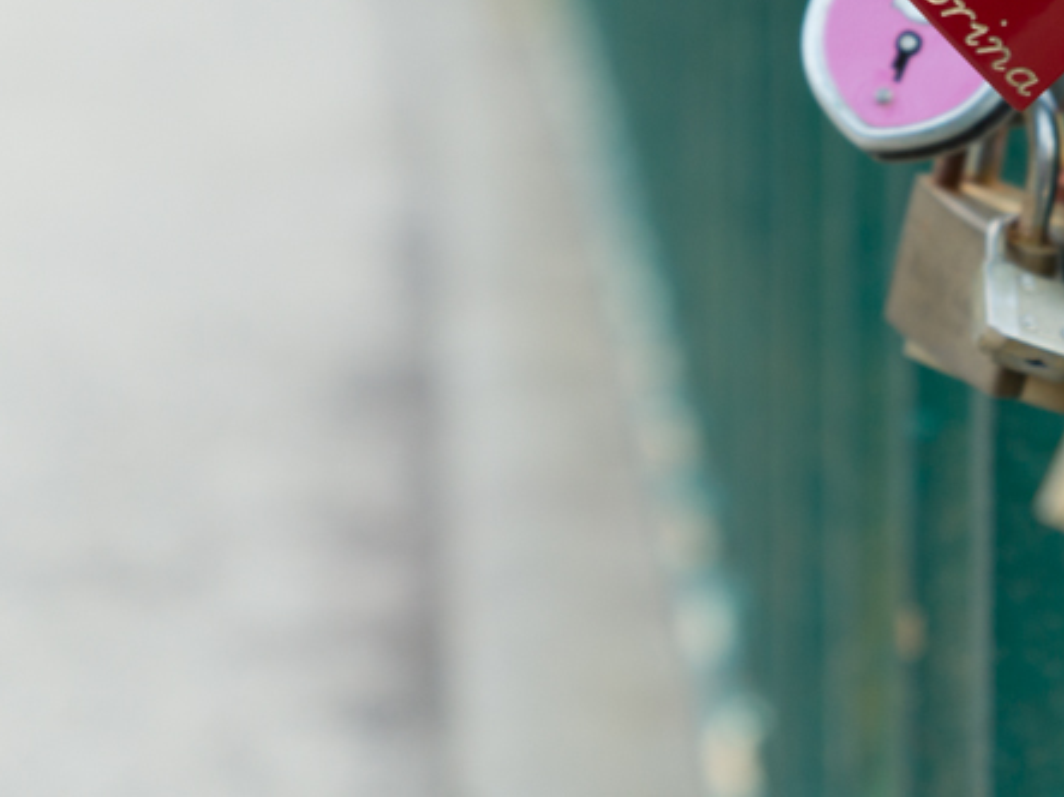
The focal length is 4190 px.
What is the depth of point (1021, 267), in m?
0.647
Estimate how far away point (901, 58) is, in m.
0.661
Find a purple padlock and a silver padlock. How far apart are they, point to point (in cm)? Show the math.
Purple padlock: at (889, 61), depth ≈ 66.3 cm
Silver padlock: at (966, 262), depth ≈ 65.5 cm
Difference across the image ≈ 3.4 cm
Depth difference = 66.3 − 65.5 = 0.8 cm
Straight-line distance = √(difference across the image² + depth difference²) = √(3.4² + 0.8²) = 3.5 cm
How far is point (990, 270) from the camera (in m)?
0.640
